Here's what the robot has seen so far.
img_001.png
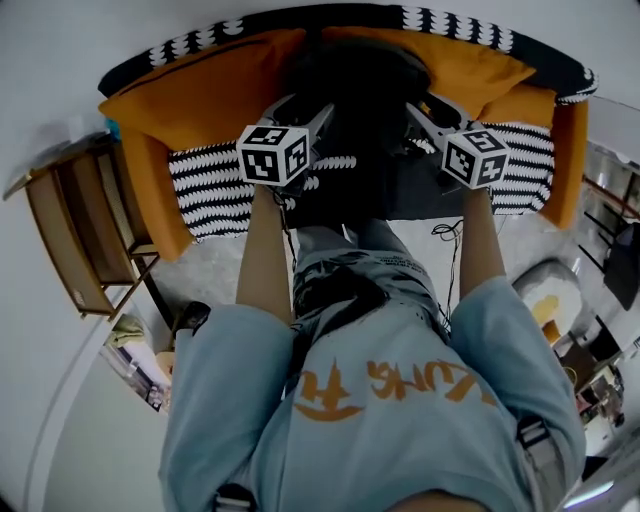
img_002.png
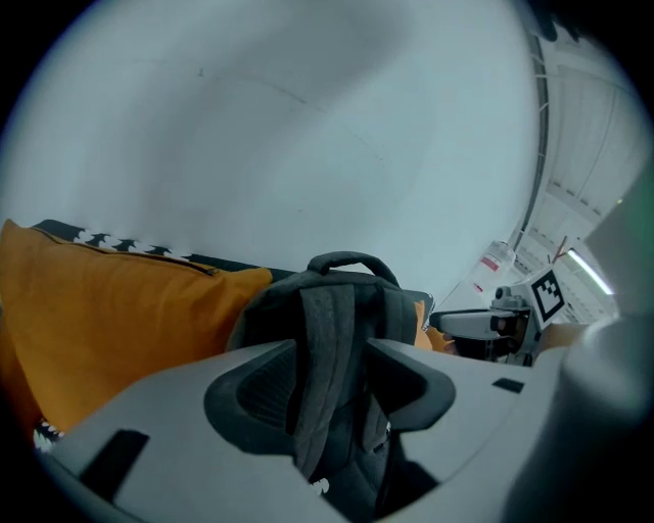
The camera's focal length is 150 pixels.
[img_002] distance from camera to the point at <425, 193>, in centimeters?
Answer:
~54 cm.
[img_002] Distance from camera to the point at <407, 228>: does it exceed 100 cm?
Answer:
No.
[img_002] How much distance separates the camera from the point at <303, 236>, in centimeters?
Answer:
~46 cm.
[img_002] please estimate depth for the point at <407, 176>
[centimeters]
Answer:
~47 cm.
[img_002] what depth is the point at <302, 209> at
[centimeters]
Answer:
~42 cm.
